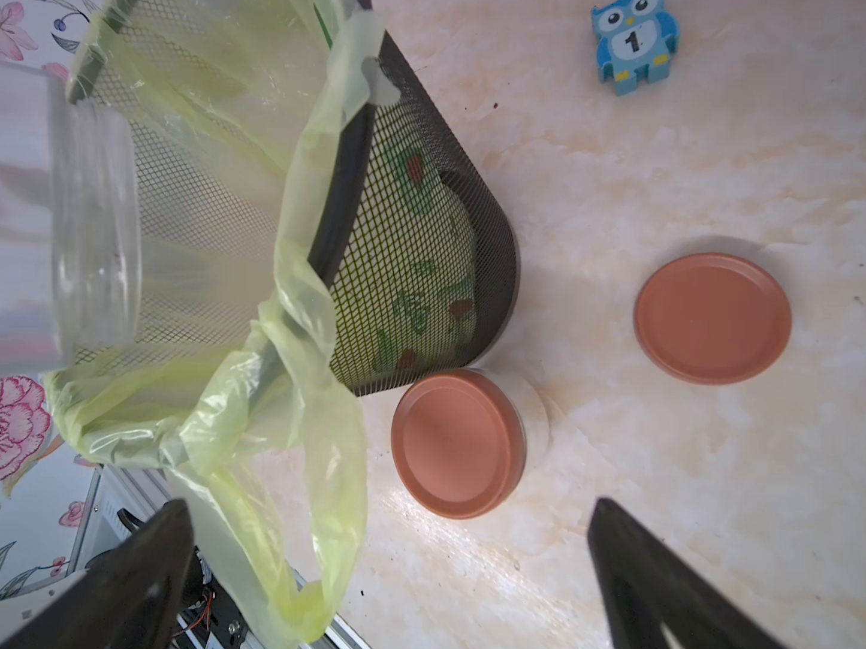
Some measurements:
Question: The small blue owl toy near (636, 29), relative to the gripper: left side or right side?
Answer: right

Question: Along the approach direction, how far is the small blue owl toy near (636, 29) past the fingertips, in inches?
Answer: 11.7 in

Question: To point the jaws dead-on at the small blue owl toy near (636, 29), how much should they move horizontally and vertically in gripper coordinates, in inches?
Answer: 7.3 in to the right, 4.9 in up

